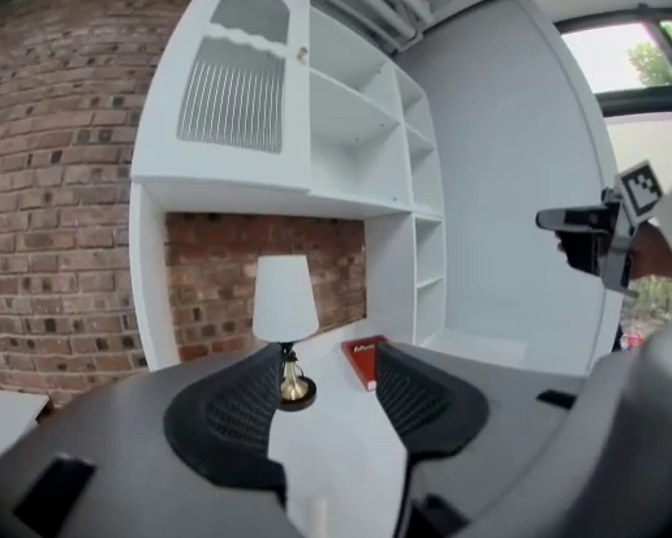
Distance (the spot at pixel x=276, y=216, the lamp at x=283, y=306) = 36.8 cm.
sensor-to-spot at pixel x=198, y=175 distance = 23.2 cm.
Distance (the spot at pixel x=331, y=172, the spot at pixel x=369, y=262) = 39.0 cm.
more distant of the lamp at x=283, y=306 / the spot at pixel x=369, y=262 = The spot at pixel x=369, y=262.
